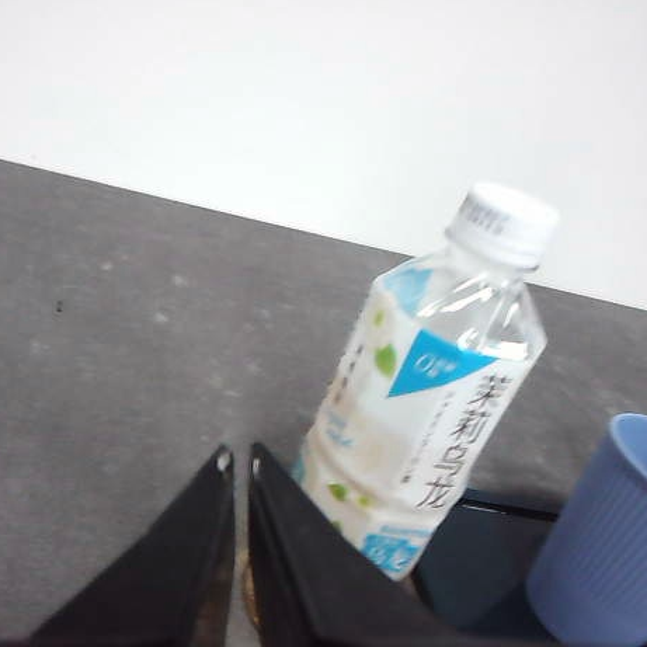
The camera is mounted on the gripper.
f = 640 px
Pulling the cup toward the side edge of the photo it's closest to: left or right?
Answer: right
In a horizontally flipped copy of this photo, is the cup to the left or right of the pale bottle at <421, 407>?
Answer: left
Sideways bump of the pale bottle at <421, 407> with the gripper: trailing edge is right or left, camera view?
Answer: left
